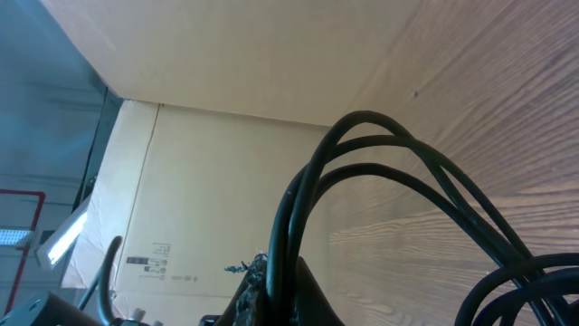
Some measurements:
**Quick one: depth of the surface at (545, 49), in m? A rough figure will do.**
Its depth is about 0.29 m.

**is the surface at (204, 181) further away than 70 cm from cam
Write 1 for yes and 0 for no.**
1

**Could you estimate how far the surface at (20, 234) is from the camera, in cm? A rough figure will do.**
The surface at (20, 234) sits about 259 cm away.

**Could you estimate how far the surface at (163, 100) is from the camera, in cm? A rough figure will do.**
Around 99 cm.

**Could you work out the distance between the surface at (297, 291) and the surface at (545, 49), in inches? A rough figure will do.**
They're about 14 in apart.

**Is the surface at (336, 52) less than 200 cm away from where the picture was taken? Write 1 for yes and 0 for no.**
1

